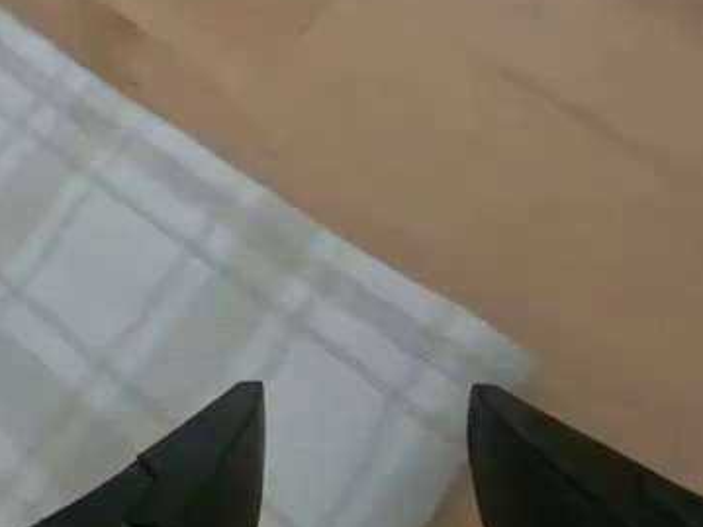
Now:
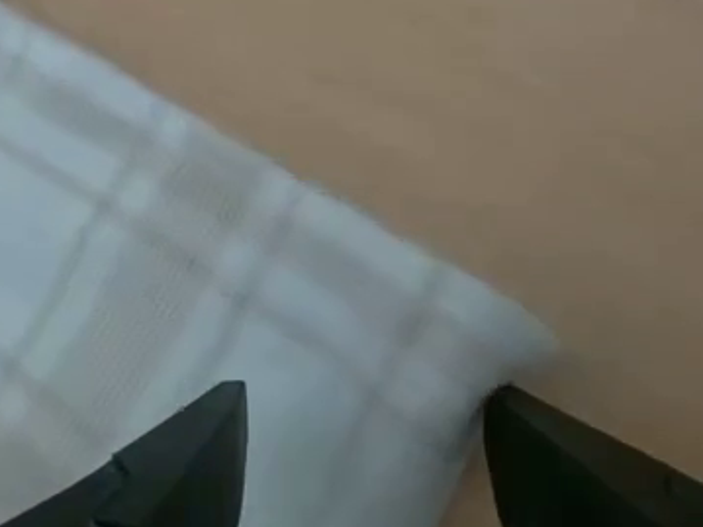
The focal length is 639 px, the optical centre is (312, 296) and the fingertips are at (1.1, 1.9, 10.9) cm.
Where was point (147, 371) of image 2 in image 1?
[216, 376]
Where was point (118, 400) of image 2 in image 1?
[190, 396]
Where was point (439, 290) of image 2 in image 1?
[447, 322]
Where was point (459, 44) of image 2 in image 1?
[470, 158]
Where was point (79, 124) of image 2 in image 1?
[176, 186]
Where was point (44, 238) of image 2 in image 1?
[141, 268]
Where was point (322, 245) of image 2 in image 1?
[359, 286]
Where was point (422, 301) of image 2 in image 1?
[434, 330]
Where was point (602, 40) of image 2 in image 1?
[573, 165]
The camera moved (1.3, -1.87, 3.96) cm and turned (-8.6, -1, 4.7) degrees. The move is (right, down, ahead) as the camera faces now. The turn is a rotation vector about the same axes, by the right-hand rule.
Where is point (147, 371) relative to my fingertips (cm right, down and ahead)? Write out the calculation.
Same point in image 1: (216, 376)
Lens distortion: small
Corrected for the turn = (216, 376) rotated by (8.6, 1, -4.7) degrees = (231, 287)
Parallax in x = 231 - 147 = 84 px
Pixels from centre = 231 - 312 = -81 px
Depth = (focal length * move right - pixels from centre * move ahead) / parallax = (639 * 1.3 - (-81) * 3.96) / 84 = (830.7 - (-320.76)) / 84 = 1151.46 / 84 = 13.7 cm
Right of the camera = (x - centre x) * depth / focal length = (147 - 312) * 13.7 / 639 = -3.5 cm
Down from the camera = (y - centre y) * depth / focal length = (371 - 296) * 13.7 / 639 = 1.6 cm
Offset = (right, down, depth) - fingertips = (-3.5, 1.6, 13.7) - (1.1, 1.9, 10.9) = (-4.6, -0.3, 2.8) cm
Between the fingers? no
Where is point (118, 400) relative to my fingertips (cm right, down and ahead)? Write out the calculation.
Same point in image 1: (190, 396)
Lens distortion: small
Corrected for the turn = (190, 396) rotated by (8.6, 1, -4.7) degrees = (208, 308)
Parallax in y = 308 - 400 = -92 px
Pixels from centre = 308 - 296 = 12 px
Depth = (focal length * move down - pixels from centre * move ahead) / parallax = (639 * (-1.87) - 12 * 3.96) / (-92) = (-1194.93 - 47.52) / (-92) = -1242.45 / (-92) = 13.5 cm
Right of the camera = (x - centre x) * depth / focal length = (118 - 312) * 13.5 / 639 = -4.1 cm
Down from the camera = (y - centre y) * depth / focal length = (400 - 296) * 13.5 / 639 = 2.2 cm
Offset = (right, down, depth) - fingertips = (-4.1, 2.2, 13.5) - (1.1, 1.9, 10.9) = (-5.2, 0.3, 2.6) cm
Between the fingers? no
